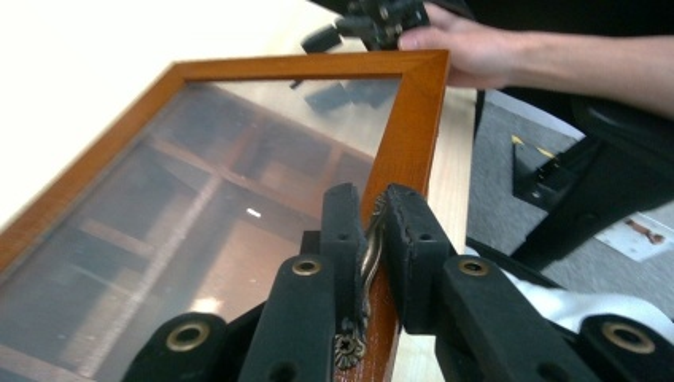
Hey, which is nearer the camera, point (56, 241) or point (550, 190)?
Pretty sure it's point (56, 241).
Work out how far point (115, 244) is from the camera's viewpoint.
Approximately 7.4 inches.
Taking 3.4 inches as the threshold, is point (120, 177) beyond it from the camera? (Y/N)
Y
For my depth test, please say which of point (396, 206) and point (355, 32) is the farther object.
It would be point (355, 32).
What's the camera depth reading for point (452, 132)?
Roughly 15.7 inches from the viewpoint.
